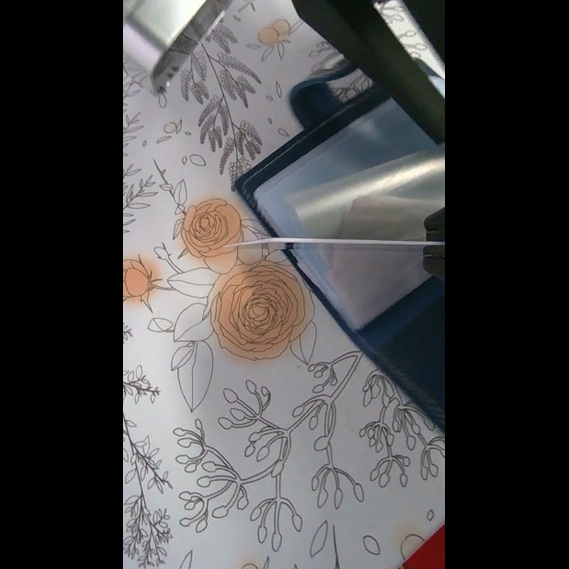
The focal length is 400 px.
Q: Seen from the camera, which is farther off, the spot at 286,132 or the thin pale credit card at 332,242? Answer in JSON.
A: {"estimate": "spot at 286,132"}
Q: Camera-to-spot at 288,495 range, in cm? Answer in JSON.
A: {"estimate_cm": 14.4}
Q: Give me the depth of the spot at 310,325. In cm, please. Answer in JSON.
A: {"estimate_cm": 15.5}
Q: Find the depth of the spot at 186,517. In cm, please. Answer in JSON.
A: {"estimate_cm": 14.7}
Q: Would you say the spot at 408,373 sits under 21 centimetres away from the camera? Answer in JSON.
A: {"estimate": true}
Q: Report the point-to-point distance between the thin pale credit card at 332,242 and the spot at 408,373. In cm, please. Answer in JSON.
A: {"estimate_cm": 5.5}
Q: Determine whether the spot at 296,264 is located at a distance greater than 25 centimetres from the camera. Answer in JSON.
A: {"estimate": false}
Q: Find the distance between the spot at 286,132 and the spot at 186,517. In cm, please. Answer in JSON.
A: {"estimate_cm": 15.6}
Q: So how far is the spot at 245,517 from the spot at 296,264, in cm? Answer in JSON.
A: {"estimate_cm": 9.2}
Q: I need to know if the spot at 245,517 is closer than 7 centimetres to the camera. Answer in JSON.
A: {"estimate": false}
